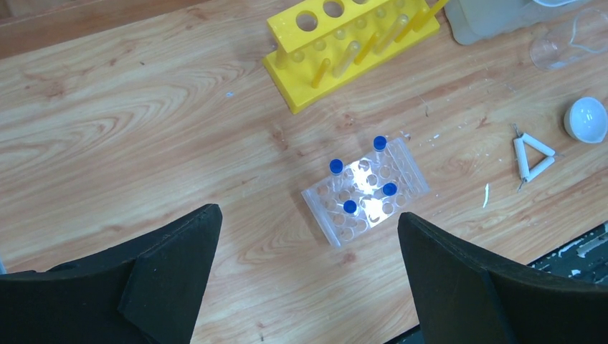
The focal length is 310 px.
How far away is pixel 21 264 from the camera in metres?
0.324

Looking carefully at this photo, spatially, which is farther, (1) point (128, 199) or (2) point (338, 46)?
(2) point (338, 46)

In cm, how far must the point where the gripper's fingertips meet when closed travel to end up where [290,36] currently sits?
21.2

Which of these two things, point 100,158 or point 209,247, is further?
point 100,158

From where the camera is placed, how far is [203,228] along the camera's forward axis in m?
0.128

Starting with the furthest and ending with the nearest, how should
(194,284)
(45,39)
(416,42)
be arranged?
(416,42) → (45,39) → (194,284)

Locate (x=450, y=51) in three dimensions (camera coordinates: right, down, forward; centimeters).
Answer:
(19.6, -17.1, 42.6)

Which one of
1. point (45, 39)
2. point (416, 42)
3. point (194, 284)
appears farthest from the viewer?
point (416, 42)

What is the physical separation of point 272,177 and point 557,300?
33.3 centimetres

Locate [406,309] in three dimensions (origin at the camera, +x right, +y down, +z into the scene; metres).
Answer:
(0.123, 0.170, 0.389)

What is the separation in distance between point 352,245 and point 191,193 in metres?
0.202

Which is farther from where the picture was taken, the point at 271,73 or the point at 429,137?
the point at 429,137

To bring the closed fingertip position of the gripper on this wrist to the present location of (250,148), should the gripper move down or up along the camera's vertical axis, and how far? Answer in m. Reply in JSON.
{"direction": "up", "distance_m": 0.050}

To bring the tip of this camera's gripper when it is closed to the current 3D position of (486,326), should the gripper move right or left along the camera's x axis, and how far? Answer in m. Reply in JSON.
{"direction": "right", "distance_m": 0.043}

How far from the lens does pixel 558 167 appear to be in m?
0.441

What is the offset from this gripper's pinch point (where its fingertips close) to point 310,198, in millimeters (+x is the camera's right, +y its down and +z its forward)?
(2, 7, 198)

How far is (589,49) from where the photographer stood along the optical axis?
1.526ft

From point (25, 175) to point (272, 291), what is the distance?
0.977 feet

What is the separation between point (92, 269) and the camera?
0.071 meters

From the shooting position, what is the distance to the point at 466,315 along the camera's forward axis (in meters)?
0.083

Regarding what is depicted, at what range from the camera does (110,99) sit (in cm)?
35.0

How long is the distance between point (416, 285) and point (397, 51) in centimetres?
35.5

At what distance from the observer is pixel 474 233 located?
411mm

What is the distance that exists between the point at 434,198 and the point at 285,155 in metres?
0.204

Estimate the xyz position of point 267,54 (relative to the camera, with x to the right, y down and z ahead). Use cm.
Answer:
(-5.2, -15.1, 38.4)

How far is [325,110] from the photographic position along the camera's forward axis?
1.283 ft

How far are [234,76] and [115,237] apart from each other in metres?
0.229
